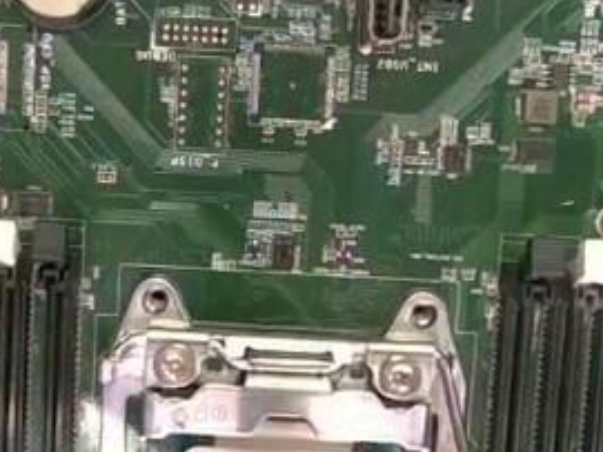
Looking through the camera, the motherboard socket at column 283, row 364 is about 18.3 cm away.
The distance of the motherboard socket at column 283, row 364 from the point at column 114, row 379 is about 3.6 cm.
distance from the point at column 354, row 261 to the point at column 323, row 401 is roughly 3.0 cm
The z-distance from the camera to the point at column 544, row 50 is 18.8 cm.
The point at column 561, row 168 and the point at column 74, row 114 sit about 10.3 cm from each other.
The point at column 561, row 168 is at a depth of 19.0 cm.
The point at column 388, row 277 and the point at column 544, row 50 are 5.7 cm apart.
